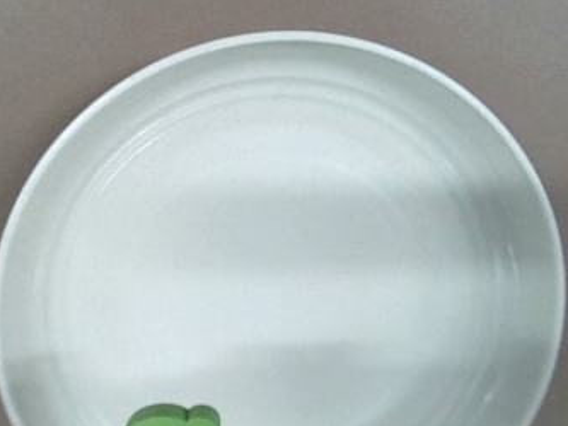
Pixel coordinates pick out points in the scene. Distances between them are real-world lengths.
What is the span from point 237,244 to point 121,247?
0.136 feet

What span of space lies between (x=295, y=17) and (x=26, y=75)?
95mm

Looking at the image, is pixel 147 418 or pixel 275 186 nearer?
pixel 147 418

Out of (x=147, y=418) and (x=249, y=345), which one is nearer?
(x=147, y=418)

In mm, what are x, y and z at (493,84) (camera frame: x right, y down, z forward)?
(74, -46, 246)

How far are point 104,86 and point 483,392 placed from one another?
0.586 ft

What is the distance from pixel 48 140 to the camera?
226 millimetres

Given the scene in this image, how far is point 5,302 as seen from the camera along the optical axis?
210 mm

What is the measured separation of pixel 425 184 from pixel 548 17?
73 millimetres

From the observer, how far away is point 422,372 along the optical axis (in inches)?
10.09

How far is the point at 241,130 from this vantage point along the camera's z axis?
9.03 inches

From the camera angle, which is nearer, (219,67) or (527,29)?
(219,67)

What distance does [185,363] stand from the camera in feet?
0.796

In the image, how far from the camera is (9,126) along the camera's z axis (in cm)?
22.3

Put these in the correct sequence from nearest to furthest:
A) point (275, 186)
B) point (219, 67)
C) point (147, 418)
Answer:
point (147, 418), point (219, 67), point (275, 186)

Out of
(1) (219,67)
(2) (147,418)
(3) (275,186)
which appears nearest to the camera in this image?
(2) (147,418)

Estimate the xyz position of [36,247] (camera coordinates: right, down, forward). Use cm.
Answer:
(-8.3, 1.2, 21.3)

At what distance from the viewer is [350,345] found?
252 millimetres

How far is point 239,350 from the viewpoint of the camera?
0.245 m

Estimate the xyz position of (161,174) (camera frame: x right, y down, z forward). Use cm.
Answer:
(-4.3, -1.3, 22.8)

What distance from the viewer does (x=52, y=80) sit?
0.222 meters

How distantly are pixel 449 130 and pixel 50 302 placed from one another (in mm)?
149

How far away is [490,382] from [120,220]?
14.9 cm
